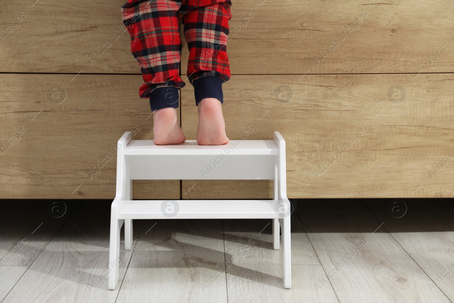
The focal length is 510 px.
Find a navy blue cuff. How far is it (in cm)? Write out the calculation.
Position in the image: (208, 88)
Opposite edges: (194, 89), (222, 88)
Span in the image = √((222 − 194)² + (89 − 88)²) = 28 px
Physical span ≈ 5.8 cm
Distance = focal length × physical span / span in the image = 510 × 5.8 / 28 = 105.6 cm
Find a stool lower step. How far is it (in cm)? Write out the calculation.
Position in the image: (203, 208)
Opposite edges: (119, 209), (289, 206)
Span in the image = √((289 − 119)² + (209 − 206)²) = 170 px
Physical span ≈ 34.3 cm
Distance = focal length × physical span / span in the image = 510 × 34.3 / 170 = 102.9 cm
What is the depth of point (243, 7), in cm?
113.1
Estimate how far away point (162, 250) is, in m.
1.180
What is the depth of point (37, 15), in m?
1.125
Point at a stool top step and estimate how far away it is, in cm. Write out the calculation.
Position in the image: (202, 149)
Opposite edges: (123, 149), (277, 148)
Span in the image = √((277 − 123)² + (149 − 148)²) = 154 px
Physical span ≈ 32.0 cm
Distance = focal length × physical span / span in the image = 510 × 32.0 / 154 = 106.0 cm
